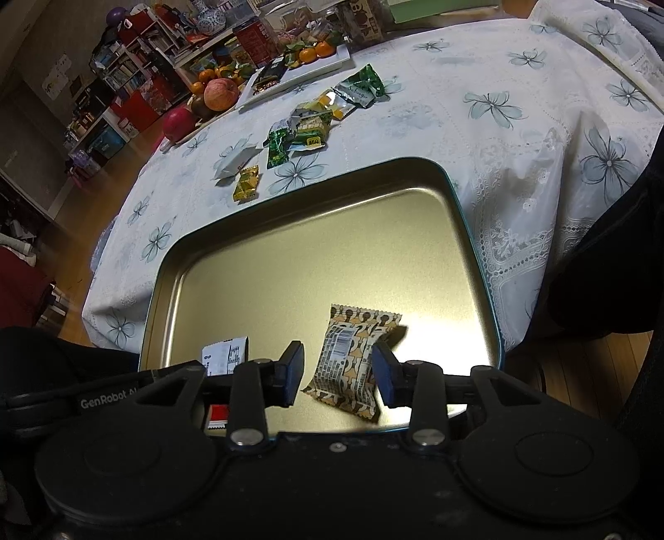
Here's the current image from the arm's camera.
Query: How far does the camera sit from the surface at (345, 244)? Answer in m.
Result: Depth: 0.266 meters.
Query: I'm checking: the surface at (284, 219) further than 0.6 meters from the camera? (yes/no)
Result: no
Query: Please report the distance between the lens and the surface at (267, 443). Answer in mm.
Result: Its depth is about 54 millimeters.
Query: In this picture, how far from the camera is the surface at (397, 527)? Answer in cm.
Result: I'd estimate 3.4 centimeters.
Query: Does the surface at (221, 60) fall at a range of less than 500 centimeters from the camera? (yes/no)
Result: yes
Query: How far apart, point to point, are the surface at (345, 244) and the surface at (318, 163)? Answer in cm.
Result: I'd say 13.8 centimeters.
